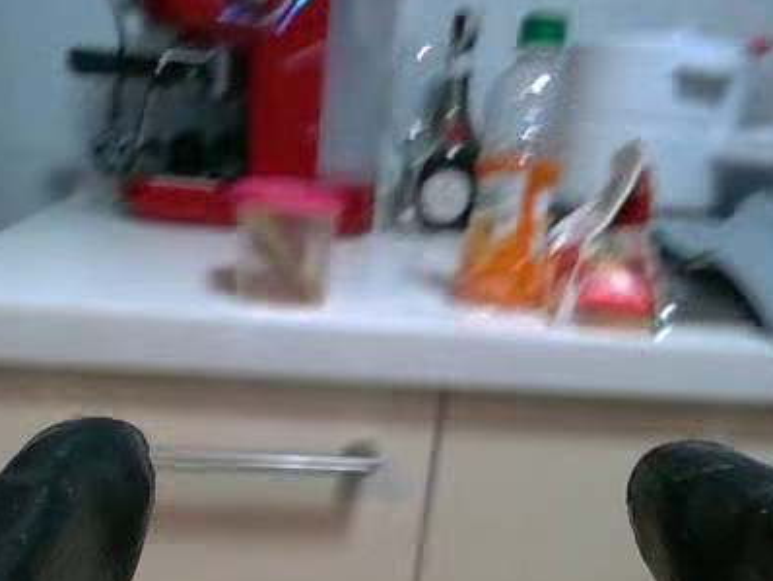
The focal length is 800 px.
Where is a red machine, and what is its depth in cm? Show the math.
Location: (280, 14)
Edges: (72, 57), (389, 88)
Apparent size = √((389 − 72)² + (88 − 57)²) = 319 px
True size ≈ 32.1 cm
Depth = focal length × true size / apparent size = 800 × 32.1 / 319 = 80.5 cm
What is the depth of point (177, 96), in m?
0.83
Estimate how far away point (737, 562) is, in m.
0.08
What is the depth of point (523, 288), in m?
0.52
